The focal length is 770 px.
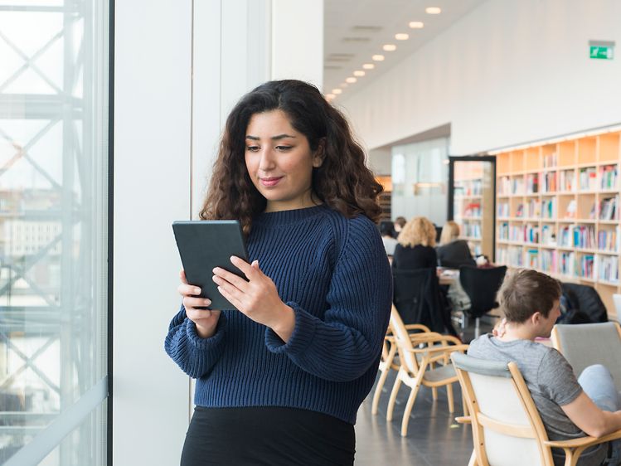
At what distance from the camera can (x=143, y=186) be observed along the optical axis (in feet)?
6.47

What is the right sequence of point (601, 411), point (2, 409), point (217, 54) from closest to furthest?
point (2, 409) → point (217, 54) → point (601, 411)

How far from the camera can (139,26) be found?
6.39 feet

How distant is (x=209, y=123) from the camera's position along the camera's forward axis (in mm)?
2485

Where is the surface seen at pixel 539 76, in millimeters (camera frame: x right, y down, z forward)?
(3112, -2126, 10436)

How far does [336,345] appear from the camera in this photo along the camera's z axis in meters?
1.47

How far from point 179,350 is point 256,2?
2208mm

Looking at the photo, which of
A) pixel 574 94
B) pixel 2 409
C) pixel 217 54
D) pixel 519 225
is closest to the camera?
pixel 2 409

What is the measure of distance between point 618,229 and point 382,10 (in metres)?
5.56

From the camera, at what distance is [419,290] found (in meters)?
7.10

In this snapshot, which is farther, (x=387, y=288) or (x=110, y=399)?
(x=110, y=399)

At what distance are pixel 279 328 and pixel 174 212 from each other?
730 mm

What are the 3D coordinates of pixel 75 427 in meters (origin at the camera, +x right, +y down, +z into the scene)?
(-0.48, 0.39, 1.56)

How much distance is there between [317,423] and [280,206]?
479mm

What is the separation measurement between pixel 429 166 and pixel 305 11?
1499 centimetres

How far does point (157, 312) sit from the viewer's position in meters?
2.02

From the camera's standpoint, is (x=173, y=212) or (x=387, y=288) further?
(x=173, y=212)

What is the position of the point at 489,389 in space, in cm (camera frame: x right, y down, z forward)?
(78, 68, 335)

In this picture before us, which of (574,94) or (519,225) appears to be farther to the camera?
(519,225)

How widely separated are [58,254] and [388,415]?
460cm

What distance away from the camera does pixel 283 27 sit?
3234 millimetres

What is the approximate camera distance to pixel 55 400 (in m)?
1.40

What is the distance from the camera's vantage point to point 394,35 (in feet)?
47.8
